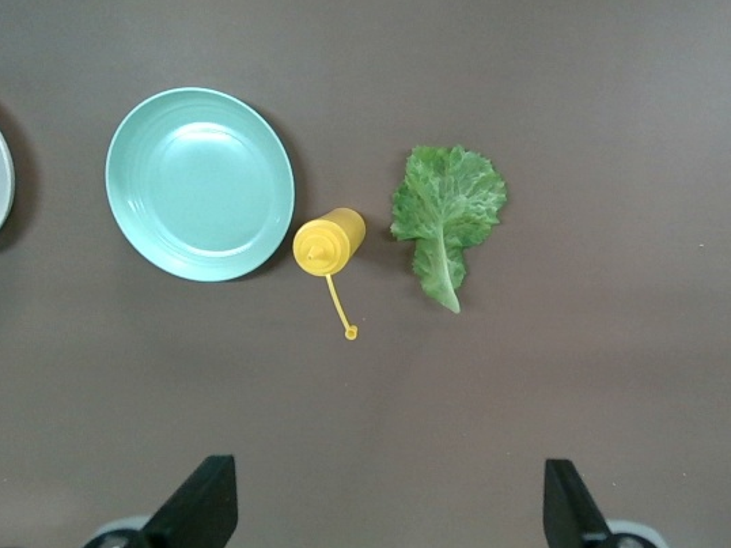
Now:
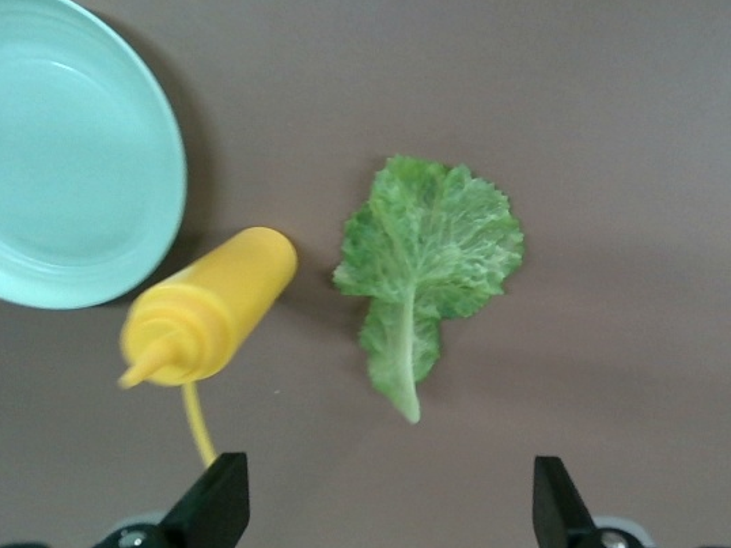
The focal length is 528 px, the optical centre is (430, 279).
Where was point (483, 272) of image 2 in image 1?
[483, 209]
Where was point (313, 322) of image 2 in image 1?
[381, 266]
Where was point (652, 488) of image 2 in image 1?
[631, 346]
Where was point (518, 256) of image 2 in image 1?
[503, 195]
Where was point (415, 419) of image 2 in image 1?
[457, 311]
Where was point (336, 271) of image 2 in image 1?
[391, 226]
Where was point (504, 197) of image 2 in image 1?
[488, 161]
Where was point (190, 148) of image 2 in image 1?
[292, 167]
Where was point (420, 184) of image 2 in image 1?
[434, 162]
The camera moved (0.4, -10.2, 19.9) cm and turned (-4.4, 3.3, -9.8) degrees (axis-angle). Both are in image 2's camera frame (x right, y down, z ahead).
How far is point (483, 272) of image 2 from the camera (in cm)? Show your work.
Same point in image 1: (483, 209)
Lens distortion: small
Without the rotation = (483, 209) rotated by (4.4, -3.3, 9.8) degrees = (468, 175)
Parallax in y = 175 − 272 = -97 px
Pixels from centre = 175 − 279 = -104 px
Depth = (focal length × move down − pixels from centre × move ahead) / parallax = (528 × (-10.2) − (-104) × 19.9) / (-97) = (-5385.6 − (-2069.6)) / (-97) = -3316 / (-97) = 34.2 cm
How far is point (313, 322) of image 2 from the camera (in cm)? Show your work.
Same point in image 1: (381, 266)
Lens distortion: small
Without the rotation = (381, 266) rotated by (4.4, -3.3, 9.8) degrees = (356, 214)
Parallax in y = 214 − 322 = -108 px
Pixels from centre = 214 − 279 = -65 px
Depth = (focal length × move down − pixels from centre × move ahead) / parallax = (528 × (-10.2) − (-65) × 19.9) / (-108) = (-5385.6 − (-1293.5)) / (-108) = -4092.1 / (-108) = 37.9 cm
